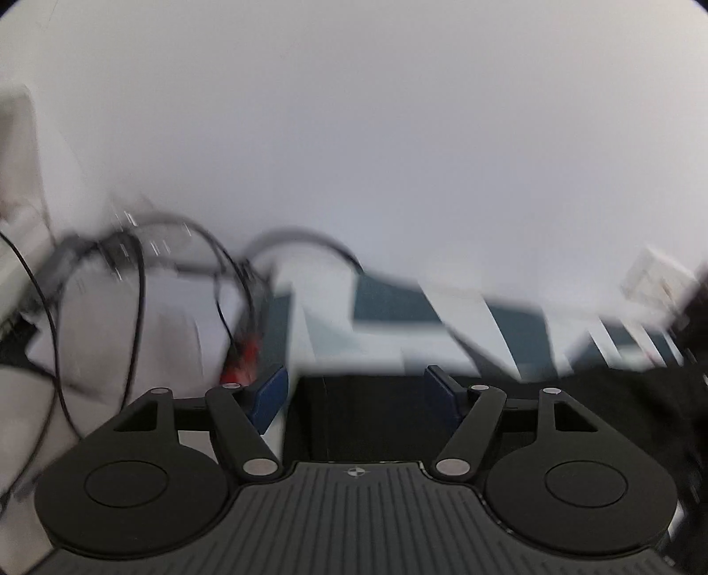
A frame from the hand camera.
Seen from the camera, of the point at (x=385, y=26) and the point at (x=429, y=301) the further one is the point at (x=429, y=301).
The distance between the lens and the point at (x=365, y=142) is 29.6cm.
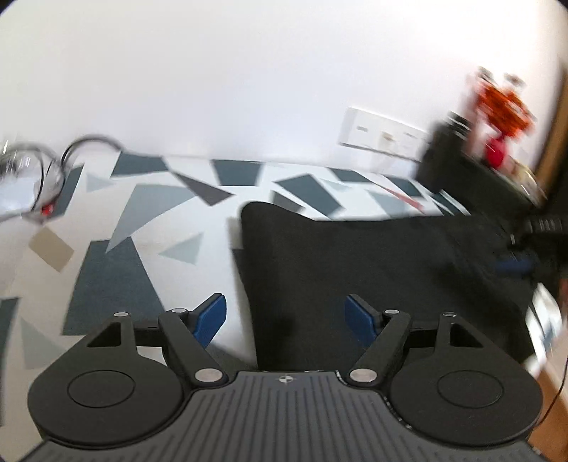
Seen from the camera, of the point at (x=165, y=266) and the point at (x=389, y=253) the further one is the point at (x=389, y=253).
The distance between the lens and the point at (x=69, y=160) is 35.3cm.
